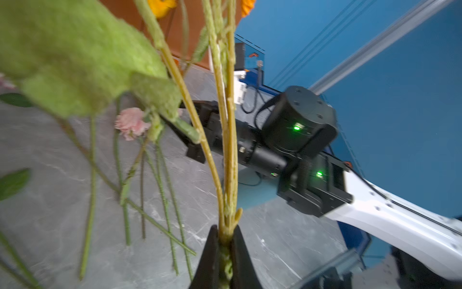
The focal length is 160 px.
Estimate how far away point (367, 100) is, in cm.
72.9
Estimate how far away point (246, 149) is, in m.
0.221
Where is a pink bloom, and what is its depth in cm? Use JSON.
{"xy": [131, 123], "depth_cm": 35.7}
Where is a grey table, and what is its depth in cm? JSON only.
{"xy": [50, 180], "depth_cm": 28.8}
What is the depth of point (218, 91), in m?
0.074
